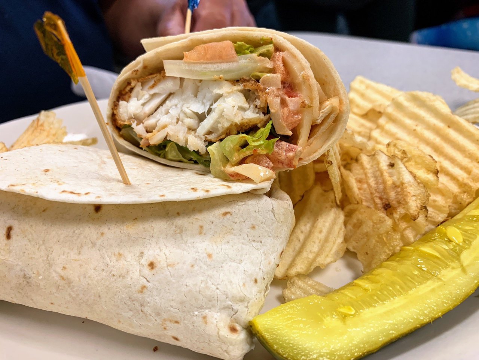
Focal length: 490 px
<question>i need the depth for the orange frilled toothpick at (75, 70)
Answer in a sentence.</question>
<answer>Measured from the camera, the orange frilled toothpick at (75, 70) is 5.8 in away.</answer>
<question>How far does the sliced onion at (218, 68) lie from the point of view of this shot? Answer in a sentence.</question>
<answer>The distance between the lens and the sliced onion at (218, 68) is 6.9 in.</answer>
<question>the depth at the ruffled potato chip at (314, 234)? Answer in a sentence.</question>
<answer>The distance from the camera to the ruffled potato chip at (314, 234) comes out to 7.3 in.</answer>
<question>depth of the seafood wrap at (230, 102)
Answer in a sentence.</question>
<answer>In camera coordinates, the seafood wrap at (230, 102) has a depth of 6.8 in.</answer>
